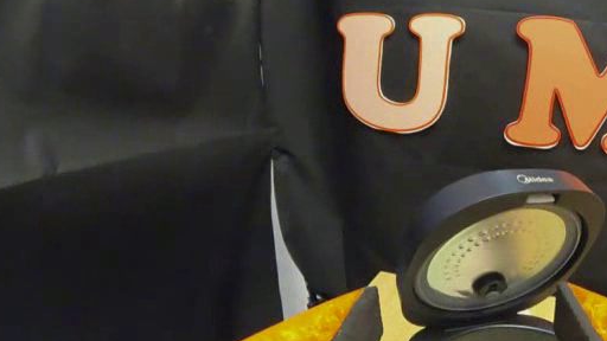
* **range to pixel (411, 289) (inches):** 14.3
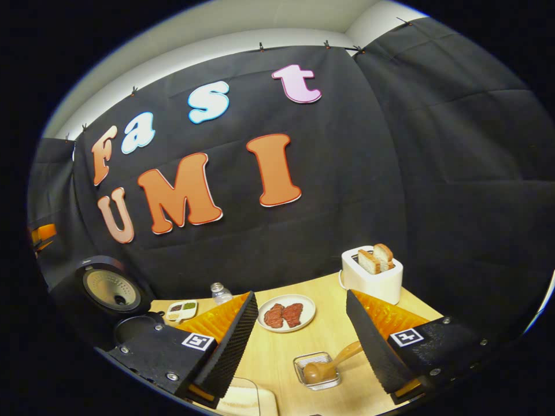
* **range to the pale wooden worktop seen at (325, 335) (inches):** 14.7
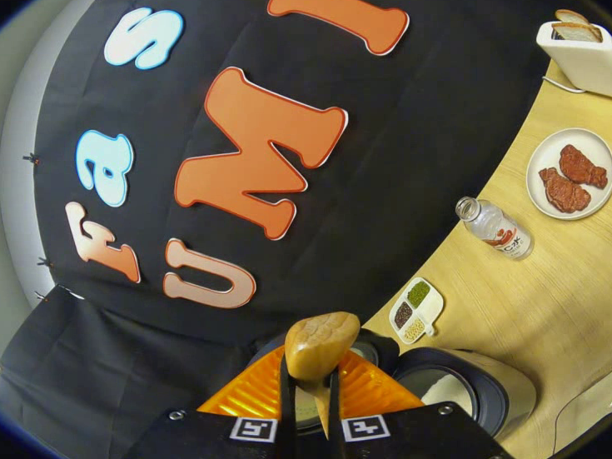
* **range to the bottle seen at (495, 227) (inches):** 13.3
